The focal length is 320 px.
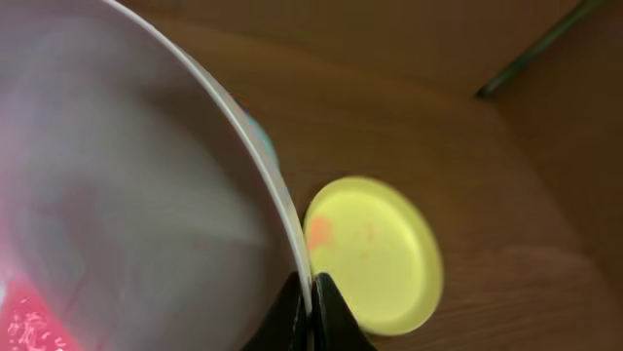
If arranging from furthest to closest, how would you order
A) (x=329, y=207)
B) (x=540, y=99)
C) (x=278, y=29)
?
(x=540, y=99) > (x=278, y=29) > (x=329, y=207)

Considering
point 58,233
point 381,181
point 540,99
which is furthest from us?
point 540,99

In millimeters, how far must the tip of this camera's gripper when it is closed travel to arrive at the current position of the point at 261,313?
33

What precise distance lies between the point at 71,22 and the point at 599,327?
0.695 m

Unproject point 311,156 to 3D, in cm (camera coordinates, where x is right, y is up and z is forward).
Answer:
(0.3, 2.4, 43.2)

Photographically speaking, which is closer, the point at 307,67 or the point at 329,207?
the point at 329,207

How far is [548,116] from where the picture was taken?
0.625 metres

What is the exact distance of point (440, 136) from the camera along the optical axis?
0.587 meters

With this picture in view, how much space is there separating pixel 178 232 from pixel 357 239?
0.935 ft

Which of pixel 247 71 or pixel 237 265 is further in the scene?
pixel 247 71

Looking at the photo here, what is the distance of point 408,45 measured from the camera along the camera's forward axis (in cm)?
59.1

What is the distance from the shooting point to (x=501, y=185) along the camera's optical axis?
578mm

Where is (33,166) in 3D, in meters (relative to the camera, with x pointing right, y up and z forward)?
(-0.117, 0.003, 0.133)

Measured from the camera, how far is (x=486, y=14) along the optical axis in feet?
1.840

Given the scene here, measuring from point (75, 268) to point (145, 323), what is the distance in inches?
1.69

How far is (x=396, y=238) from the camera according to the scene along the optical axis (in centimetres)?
40.9

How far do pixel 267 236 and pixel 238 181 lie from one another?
0.074 ft

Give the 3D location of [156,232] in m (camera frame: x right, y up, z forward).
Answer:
(-0.064, -0.024, 0.132)

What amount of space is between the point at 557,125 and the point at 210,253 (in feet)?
2.380

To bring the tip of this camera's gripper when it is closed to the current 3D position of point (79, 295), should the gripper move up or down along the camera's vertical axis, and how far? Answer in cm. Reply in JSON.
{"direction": "down", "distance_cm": 2.3}

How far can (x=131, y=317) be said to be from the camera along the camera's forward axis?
5.56 inches

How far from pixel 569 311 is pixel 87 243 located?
24.10 inches

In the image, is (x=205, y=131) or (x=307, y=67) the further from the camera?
(x=307, y=67)

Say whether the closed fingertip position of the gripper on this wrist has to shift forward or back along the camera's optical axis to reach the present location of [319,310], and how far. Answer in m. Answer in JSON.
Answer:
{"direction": "back", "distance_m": 0.024}

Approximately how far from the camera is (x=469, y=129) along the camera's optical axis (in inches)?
25.52

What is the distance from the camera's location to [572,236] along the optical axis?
1.894 feet

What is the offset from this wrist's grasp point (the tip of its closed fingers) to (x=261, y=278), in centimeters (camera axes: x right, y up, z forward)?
(-1.7, -0.4, 2.2)
